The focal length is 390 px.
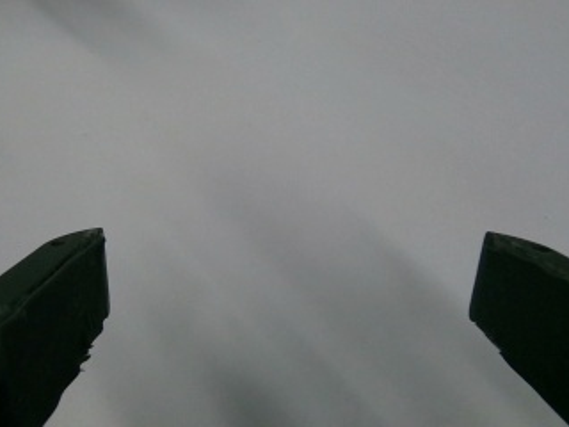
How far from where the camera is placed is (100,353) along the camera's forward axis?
0.132 meters

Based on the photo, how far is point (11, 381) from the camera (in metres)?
0.055

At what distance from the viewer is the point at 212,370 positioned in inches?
5.21

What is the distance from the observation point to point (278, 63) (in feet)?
0.774

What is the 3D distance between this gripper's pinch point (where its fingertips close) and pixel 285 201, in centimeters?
6.5

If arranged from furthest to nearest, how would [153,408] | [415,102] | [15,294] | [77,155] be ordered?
[415,102], [77,155], [153,408], [15,294]

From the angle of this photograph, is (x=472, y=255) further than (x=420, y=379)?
Yes

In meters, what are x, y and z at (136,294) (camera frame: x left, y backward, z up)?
(0.058, -0.146, -0.031)

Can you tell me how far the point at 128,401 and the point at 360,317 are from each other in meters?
0.087

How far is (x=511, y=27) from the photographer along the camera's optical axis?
0.906 ft

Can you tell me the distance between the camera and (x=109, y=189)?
17.2 cm

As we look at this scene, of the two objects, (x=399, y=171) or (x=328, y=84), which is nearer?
(x=399, y=171)

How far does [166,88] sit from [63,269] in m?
0.170

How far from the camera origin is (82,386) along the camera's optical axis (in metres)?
0.125

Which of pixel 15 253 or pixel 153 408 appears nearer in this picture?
pixel 153 408

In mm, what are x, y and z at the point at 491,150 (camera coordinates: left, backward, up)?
(-105, -206, 32)

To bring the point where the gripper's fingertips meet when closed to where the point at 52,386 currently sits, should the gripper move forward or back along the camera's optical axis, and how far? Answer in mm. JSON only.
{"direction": "back", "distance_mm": 48}

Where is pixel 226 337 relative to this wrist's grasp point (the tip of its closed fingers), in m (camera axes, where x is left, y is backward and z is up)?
(0.020, -0.027, -0.038)

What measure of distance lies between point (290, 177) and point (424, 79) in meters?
0.114

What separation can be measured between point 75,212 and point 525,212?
0.664 ft

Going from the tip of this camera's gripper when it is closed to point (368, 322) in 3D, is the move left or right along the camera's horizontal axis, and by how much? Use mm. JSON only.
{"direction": "right", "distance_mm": 32}

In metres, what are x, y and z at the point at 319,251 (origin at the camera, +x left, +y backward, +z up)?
(-0.014, -0.163, -0.016)

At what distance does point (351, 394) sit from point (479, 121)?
0.162 m

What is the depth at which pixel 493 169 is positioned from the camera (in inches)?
7.81

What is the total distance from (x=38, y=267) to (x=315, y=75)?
7.84 inches

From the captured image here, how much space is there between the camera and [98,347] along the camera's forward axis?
0.435ft

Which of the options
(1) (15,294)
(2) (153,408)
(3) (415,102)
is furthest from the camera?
(3) (415,102)
